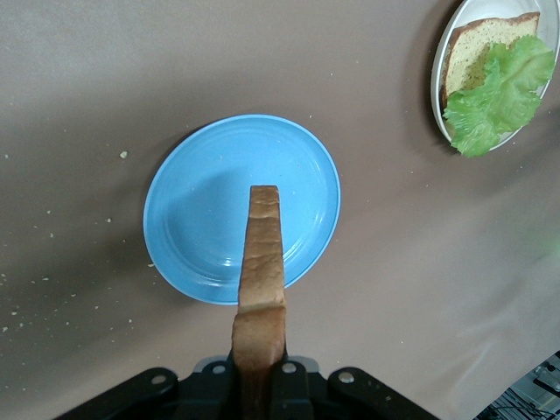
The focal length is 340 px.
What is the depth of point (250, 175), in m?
0.332
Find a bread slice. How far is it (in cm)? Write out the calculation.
Pixel: (259, 324)
Edge pixels: (239, 302), (284, 303)
Size in the image = √((284 - 239)² + (303 - 302)²) = 45 px
Real size ≈ 1.8 cm
Depth = focal length · real size / size in the image = 340 · 1.8 / 45 = 13.6 cm
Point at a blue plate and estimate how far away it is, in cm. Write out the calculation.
Pixel: (197, 201)
Edge pixels: (145, 239), (337, 176)
Size in the image = √((337 - 145)² + (239 - 176)²) = 202 px
Real size ≈ 19.7 cm
Depth = focal length · real size / size in the image = 340 · 19.7 / 202 = 33.2 cm
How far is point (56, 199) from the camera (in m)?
0.275
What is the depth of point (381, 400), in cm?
9.8
